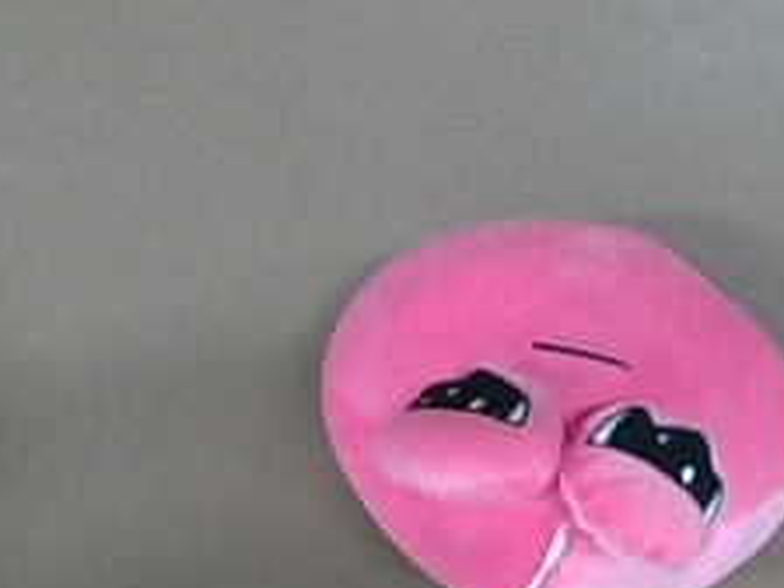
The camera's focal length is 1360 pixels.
Quick check: width of the toy located at (568, 428), in cm? About 16.9cm
